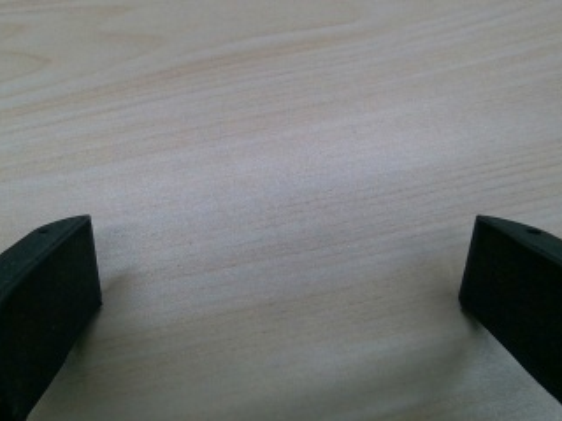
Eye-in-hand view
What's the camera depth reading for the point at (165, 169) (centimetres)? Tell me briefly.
I'd estimate 15.1 centimetres.
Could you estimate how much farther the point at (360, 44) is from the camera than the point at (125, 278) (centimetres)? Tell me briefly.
The point at (360, 44) is farther by 5.8 centimetres.
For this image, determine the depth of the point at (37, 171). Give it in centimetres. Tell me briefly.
The point at (37, 171) sits about 14.7 centimetres away.
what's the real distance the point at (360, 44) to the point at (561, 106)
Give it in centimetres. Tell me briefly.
It's about 9.1 centimetres.
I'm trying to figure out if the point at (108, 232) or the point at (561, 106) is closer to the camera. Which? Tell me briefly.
Looks like the point at (108, 232).
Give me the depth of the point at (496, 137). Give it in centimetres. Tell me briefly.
The depth is 16.8 centimetres.
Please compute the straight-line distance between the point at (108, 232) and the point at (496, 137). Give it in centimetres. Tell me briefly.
They're about 16.2 centimetres apart.
